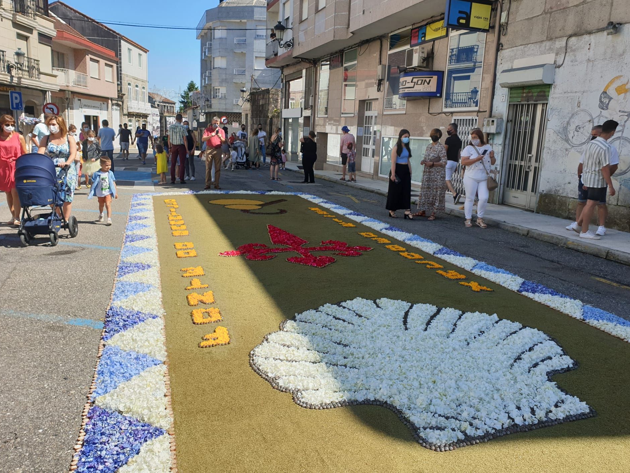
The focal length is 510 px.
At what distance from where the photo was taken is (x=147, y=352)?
12.3 ft

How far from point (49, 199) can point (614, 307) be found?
7111mm

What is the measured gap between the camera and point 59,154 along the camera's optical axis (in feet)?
25.4

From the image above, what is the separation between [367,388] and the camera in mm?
3285

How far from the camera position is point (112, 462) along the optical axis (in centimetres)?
253

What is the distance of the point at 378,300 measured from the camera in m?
5.09

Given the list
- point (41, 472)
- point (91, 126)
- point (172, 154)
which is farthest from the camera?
point (91, 126)

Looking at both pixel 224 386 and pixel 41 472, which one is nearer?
pixel 41 472

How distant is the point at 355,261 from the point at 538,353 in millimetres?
3072

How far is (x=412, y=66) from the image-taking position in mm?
16499

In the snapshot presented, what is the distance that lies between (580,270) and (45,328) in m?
6.54

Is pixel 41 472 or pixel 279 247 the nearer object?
pixel 41 472

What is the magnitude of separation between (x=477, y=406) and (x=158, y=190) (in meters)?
12.4

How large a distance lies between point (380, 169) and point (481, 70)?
6.81 meters

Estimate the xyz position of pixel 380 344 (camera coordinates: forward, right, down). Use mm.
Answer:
(3949, 509, 840)

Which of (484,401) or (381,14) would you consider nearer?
(484,401)

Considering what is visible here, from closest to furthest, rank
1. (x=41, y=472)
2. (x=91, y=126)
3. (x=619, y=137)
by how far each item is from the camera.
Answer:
(x=41, y=472) < (x=619, y=137) < (x=91, y=126)

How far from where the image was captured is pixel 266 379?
3410mm

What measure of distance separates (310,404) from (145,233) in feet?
18.8

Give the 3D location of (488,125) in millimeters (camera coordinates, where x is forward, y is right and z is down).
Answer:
(12774, 4364, -2788)

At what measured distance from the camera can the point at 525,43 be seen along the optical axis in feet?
39.0

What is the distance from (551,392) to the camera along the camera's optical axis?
10.8 ft

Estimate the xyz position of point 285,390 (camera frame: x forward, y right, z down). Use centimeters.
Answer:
(327, -19, 99)
